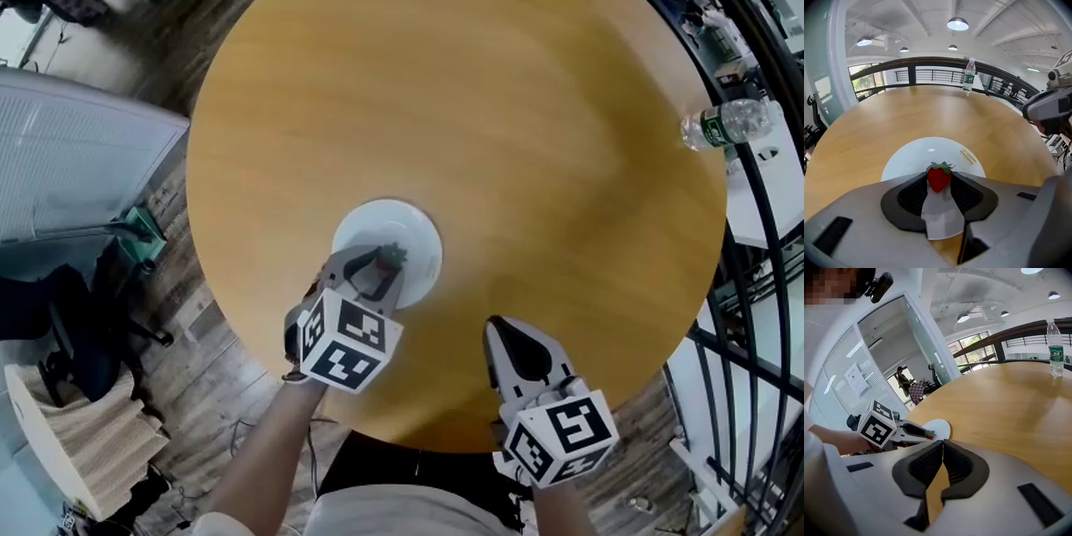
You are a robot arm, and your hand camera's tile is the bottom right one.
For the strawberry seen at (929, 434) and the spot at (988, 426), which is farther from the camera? The strawberry seen at (929, 434).
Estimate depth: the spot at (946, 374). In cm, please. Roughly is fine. 129 cm.
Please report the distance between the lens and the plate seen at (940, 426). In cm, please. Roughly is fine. 27 cm.
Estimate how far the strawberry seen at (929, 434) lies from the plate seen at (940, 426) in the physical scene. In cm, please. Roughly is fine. 5 cm.
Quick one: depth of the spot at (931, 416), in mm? 393 mm.
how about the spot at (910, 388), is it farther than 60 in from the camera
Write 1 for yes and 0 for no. 1
